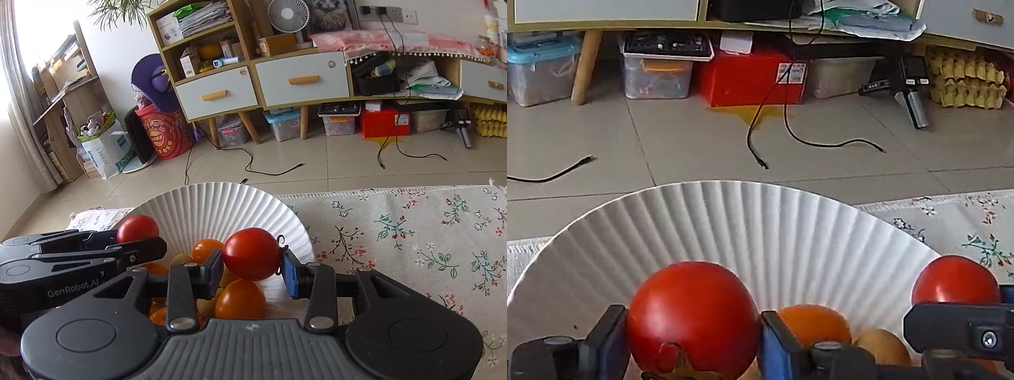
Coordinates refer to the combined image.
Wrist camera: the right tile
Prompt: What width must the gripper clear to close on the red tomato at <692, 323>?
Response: 3.7 centimetres

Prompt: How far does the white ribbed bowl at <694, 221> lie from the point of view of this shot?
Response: 22.1 centimetres

